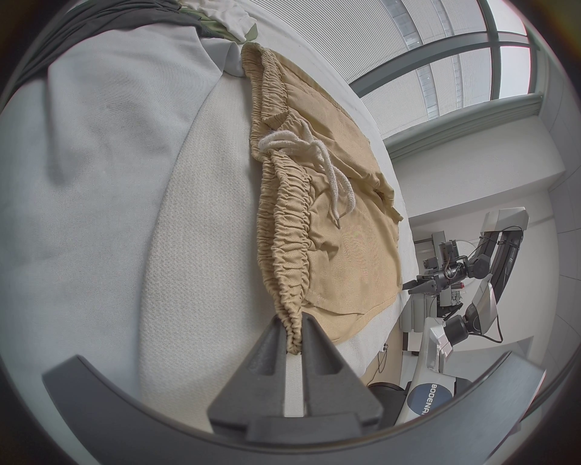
Query: Given pixel (x=274, y=146) and pixel (x=163, y=273), return the one farther from the camera. Tell me briefly.
Result: pixel (x=274, y=146)
Query: depth of pixel (x=198, y=184)
[inches] Tell me briefly.
Result: Roughly 3.4 inches.
Query: need distance pixel (x=198, y=184) to pixel (x=274, y=146)
[inches] Tell me briefly.
Result: Roughly 2.4 inches in a straight line.
Query: ok so pixel (x=412, y=114) and pixel (x=234, y=298), which one is further away from the camera in this shot
Tell me briefly.
Result: pixel (x=412, y=114)
